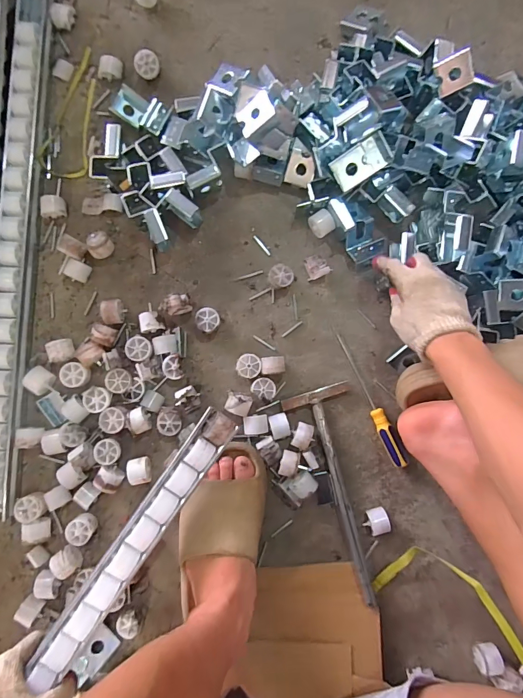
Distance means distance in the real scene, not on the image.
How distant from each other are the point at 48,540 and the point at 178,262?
43.3cm

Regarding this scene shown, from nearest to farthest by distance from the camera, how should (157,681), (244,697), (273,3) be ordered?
1. (157,681)
2. (244,697)
3. (273,3)

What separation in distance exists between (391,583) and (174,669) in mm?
361

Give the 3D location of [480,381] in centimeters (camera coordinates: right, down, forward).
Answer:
(21.7, 3.2, 37.9)

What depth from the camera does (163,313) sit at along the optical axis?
553 mm

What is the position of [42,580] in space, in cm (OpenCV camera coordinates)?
(-30.0, 31.7, 52.3)

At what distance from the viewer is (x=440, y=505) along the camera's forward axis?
0.559 meters

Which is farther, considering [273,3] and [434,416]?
[273,3]

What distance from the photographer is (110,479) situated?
52.1 cm

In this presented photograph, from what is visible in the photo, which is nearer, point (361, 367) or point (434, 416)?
point (434, 416)

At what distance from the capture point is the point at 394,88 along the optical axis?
0.547m

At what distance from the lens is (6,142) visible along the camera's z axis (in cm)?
54.2

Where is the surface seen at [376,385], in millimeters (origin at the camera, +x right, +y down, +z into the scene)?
(171, 54, 569)

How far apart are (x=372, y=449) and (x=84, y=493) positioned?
417mm

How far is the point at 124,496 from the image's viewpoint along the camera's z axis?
546mm

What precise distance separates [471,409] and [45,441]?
0.532m

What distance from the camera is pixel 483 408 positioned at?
1.201 ft

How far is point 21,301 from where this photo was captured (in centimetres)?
53.6

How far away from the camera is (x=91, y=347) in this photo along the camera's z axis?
1.759ft

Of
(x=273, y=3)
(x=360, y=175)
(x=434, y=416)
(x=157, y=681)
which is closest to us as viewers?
(x=157, y=681)

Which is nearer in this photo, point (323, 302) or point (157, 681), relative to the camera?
point (157, 681)

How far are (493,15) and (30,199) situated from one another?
31.50 inches

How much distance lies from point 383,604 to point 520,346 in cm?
40.3
